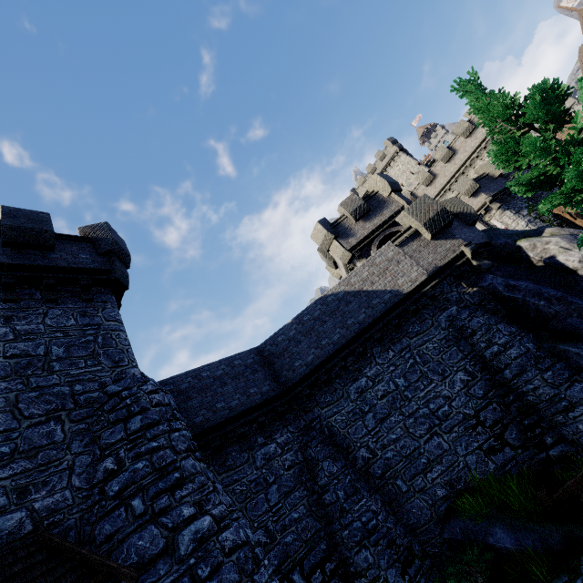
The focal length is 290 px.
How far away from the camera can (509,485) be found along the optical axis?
888 centimetres

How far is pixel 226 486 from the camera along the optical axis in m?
10.2

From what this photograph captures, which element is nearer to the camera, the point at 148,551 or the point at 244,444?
the point at 148,551

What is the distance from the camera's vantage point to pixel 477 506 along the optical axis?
9.24 metres

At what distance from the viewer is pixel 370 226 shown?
1962cm

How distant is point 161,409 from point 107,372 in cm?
209

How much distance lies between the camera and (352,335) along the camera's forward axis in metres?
13.0

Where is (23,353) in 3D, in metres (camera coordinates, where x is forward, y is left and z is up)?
(8.03, 7.39, -1.72)

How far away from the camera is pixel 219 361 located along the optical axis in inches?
514

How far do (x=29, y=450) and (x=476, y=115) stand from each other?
52.9 feet

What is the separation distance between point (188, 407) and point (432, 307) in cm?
1099

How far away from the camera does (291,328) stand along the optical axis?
1412 centimetres

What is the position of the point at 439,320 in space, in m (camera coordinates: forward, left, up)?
(12.59, -6.40, -1.24)

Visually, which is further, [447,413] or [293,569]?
[447,413]

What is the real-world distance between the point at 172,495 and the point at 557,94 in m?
15.1

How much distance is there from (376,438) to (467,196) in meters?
26.2

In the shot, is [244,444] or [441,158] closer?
[244,444]

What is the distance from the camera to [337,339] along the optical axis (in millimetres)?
13195

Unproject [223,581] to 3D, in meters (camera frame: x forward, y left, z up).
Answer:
(5.90, 1.37, -5.87)

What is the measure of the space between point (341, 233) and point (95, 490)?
17815 millimetres

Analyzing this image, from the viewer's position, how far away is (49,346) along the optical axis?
8547 mm

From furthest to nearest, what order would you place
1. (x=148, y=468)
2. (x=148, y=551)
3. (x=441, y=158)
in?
(x=441, y=158) > (x=148, y=468) > (x=148, y=551)

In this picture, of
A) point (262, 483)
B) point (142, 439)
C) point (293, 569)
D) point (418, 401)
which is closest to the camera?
point (142, 439)
